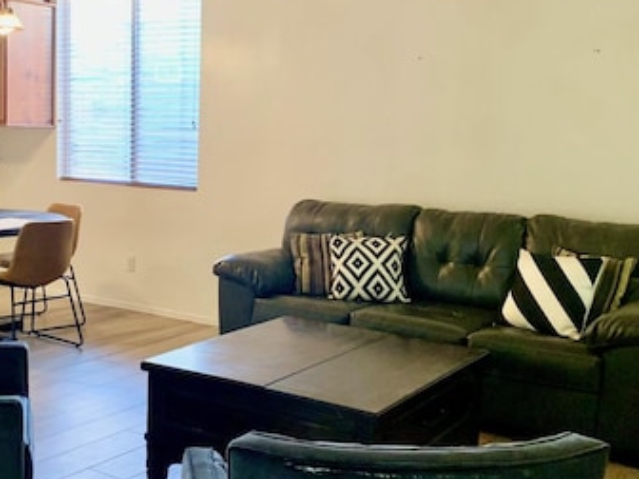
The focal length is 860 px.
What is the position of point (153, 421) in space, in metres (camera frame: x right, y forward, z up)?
(-0.59, 3.02, -0.64)

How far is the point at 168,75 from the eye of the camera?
5883 millimetres

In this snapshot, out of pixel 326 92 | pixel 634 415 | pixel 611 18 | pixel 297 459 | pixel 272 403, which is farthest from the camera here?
pixel 326 92

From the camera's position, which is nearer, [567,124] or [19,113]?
[567,124]

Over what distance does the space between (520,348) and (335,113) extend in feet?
6.57

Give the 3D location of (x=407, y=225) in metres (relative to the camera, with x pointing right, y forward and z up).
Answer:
(0.47, 4.78, 0.08)

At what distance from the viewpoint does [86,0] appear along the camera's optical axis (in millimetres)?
6210

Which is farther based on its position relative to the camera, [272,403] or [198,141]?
[198,141]

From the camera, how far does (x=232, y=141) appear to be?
5597 millimetres

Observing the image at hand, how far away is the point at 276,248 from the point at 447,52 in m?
1.53

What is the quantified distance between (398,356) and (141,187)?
10.8 feet

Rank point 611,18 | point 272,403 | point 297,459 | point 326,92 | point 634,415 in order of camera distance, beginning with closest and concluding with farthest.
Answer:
point 297,459 → point 272,403 → point 634,415 → point 611,18 → point 326,92

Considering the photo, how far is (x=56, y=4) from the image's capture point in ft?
20.7

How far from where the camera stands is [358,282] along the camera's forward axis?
4543 millimetres

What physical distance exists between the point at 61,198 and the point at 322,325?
346 centimetres

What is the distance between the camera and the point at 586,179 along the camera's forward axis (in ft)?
15.0

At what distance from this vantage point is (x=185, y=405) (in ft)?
9.69

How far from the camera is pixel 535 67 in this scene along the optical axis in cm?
463

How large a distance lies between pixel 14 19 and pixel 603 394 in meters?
3.67

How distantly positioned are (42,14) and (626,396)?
476 centimetres

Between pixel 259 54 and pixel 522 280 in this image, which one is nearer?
pixel 522 280

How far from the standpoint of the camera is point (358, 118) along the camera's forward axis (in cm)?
517

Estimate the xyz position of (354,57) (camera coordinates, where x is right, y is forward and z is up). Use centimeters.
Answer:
(20, 514, 108)
